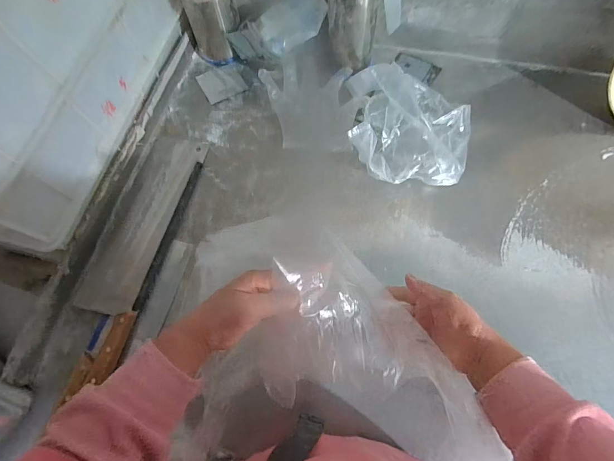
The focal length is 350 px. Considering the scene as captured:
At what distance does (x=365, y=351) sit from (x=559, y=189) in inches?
19.32

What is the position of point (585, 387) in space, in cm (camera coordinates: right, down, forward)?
(37.8, 21.2, 50.8)

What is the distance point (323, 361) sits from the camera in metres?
0.376

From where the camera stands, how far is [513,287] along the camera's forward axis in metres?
0.564

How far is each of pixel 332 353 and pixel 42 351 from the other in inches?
18.68

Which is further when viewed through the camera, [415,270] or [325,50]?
[325,50]

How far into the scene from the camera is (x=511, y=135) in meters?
0.661

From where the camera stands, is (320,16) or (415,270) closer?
(415,270)

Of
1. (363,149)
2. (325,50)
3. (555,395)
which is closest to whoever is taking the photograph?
(555,395)

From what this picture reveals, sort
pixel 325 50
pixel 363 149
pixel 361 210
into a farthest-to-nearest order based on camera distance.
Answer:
pixel 325 50
pixel 361 210
pixel 363 149

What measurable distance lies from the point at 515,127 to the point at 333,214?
385 mm

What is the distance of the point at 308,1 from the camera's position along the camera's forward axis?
0.660 metres

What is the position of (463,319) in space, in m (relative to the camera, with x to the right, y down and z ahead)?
(0.173, 0.098, 0.403)

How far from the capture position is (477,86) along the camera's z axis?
716 millimetres

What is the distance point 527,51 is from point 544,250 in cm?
40.6

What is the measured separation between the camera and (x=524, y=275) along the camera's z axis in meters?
0.569

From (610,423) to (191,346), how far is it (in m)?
0.381

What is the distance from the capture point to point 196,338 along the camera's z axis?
0.328 meters

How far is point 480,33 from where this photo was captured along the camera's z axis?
2.244 feet

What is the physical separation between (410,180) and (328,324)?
37.0 cm

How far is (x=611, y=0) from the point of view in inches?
22.35

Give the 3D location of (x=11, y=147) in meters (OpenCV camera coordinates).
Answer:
(-0.343, -0.096, 0.379)
